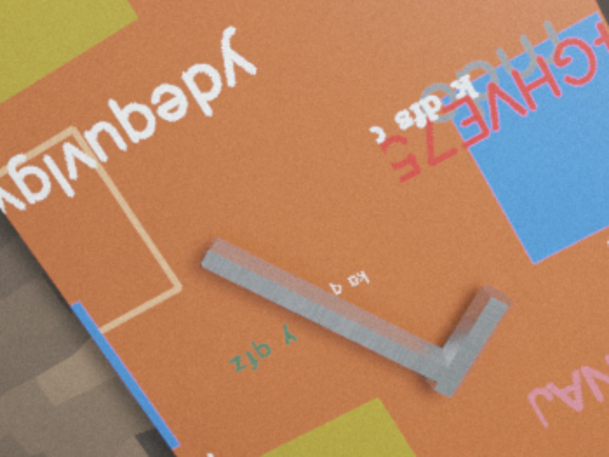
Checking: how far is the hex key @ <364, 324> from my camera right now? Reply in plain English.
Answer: The distance from the camera to the hex key @ <364, 324> is 0.228 m.
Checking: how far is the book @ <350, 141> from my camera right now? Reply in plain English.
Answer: The distance from the camera to the book @ <350, 141> is 0.220 m.
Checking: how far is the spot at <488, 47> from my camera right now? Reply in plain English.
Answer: The distance from the camera to the spot at <488, 47> is 0.211 m.
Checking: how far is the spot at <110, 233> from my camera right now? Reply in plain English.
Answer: The distance from the camera to the spot at <110, 233> is 0.233 m.
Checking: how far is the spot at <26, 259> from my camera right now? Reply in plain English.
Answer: The distance from the camera to the spot at <26, 259> is 0.253 m.
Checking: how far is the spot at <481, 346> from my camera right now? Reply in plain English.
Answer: The distance from the camera to the spot at <481, 346> is 0.227 m.
